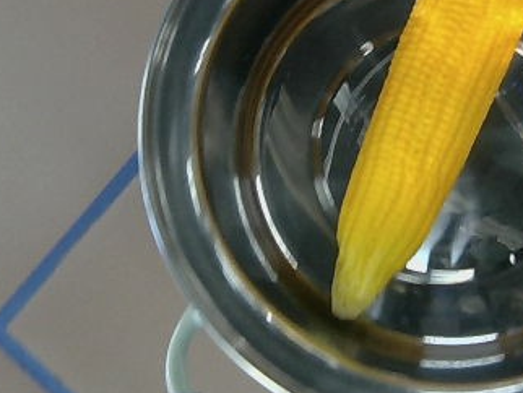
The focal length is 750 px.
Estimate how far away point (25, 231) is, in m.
0.43
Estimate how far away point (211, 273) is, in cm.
28.9
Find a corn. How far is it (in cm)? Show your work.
Position in the image: (432, 120)
Opposite edges: (373, 113), (470, 154)
Apparent span = √((470 − 373)² + (154 − 113)²) = 105 px
True span ≈ 4.6 cm
Distance = focal length × true span / apparent span = 750 × 4.6 / 105 = 32.9 cm
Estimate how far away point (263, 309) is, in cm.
29.2
